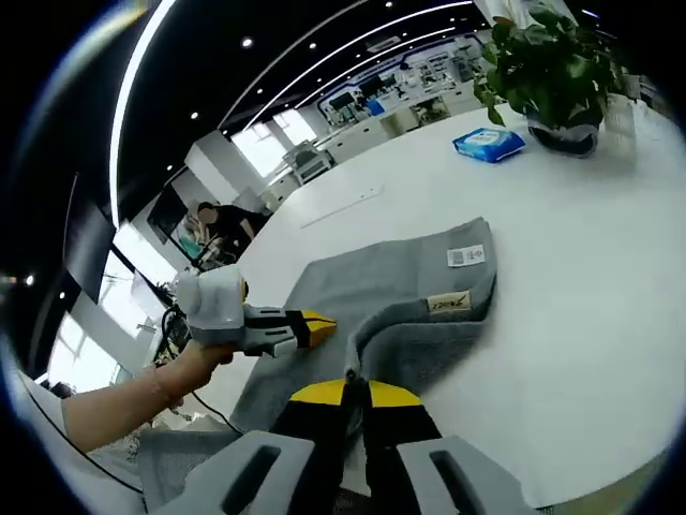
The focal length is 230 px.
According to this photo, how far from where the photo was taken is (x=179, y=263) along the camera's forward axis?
118.09 inches

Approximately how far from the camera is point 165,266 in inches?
109.93

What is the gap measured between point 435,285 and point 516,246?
0.385 ft

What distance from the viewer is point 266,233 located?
97.0cm

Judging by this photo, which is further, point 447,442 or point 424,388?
point 424,388

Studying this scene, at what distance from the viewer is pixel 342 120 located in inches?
173.20

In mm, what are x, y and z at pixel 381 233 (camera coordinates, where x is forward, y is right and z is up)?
(413, 53, 73)

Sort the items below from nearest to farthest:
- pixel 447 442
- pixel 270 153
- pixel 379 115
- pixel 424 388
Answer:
pixel 447 442 < pixel 424 388 < pixel 379 115 < pixel 270 153

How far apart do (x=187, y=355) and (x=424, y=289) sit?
11.24 inches

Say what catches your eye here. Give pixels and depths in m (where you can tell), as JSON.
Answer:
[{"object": "blue packet", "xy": [488, 143], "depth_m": 0.361}, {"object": "table", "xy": [600, 322]}, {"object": "potted plant", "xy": [547, 75]}, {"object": "towel", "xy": [397, 290], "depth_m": 0.282}]

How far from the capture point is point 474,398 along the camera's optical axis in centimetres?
15.0

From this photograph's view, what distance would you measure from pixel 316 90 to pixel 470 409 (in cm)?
681.0

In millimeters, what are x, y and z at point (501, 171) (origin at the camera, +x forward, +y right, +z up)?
(334, 286, 195)

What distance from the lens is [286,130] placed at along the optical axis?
4.702 meters

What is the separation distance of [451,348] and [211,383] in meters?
0.486

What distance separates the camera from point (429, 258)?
11.20 inches

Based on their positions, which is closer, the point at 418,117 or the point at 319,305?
the point at 319,305

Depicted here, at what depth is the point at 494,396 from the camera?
141mm
